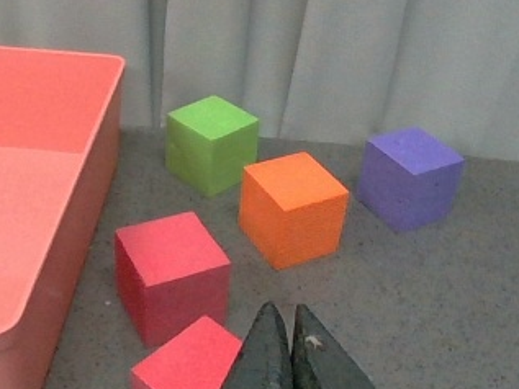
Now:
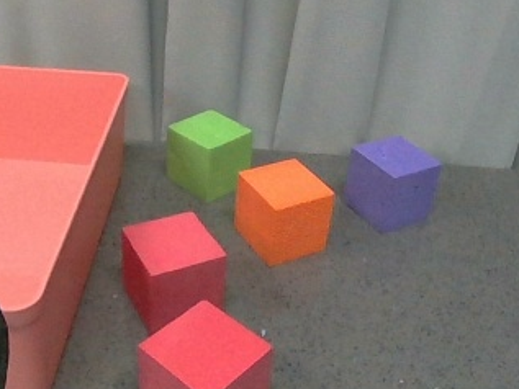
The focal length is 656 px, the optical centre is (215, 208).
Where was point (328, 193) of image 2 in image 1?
[341, 192]
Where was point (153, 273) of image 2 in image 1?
[148, 283]
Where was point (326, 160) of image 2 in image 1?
[338, 151]
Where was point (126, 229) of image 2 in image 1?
[120, 232]
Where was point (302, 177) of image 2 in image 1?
[313, 173]
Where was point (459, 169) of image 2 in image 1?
[479, 162]
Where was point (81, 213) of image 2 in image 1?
[69, 214]
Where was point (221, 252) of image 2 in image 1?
[224, 259]
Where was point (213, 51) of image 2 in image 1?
[218, 31]
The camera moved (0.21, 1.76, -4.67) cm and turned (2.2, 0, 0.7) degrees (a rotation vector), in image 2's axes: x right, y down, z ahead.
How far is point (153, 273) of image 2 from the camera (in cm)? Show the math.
Match in image 1: (148, 283)
Lens distortion: small
Corrected for the turn = (148, 283) rotated by (-2.2, 0, -0.7) degrees = (149, 309)
Parallax in y = 309 − 273 = 36 px
Pixels from centre = 309 − 208 = 101 px
Depth = (focal length × move down − pixels from centre × move ahead) ÷ parallax = (656 × 1.76 − 101 × (-4.67)) ÷ 36 = (1154.56 − (-471.67)) ÷ 36 = 1626.23 ÷ 36 = 45.2 cm
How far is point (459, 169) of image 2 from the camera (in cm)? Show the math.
Match in image 1: (479, 162)
Lens distortion: small
Corrected for the turn = (479, 162) rotated by (-2.2, 0, -0.7) degrees = (478, 184)
Parallax in x = 478 − 459 = 19 px
Pixels from centre = 478 − 215 = 263 px
Depth = (focal length × move right − pixels from centre × move ahead) ÷ parallax = (656 × 0.21 − 263 × (-4.67)) ÷ 19 = (137.76 − (-1228.21)) ÷ 19 = 1365.97 ÷ 19 = 71.9 cm
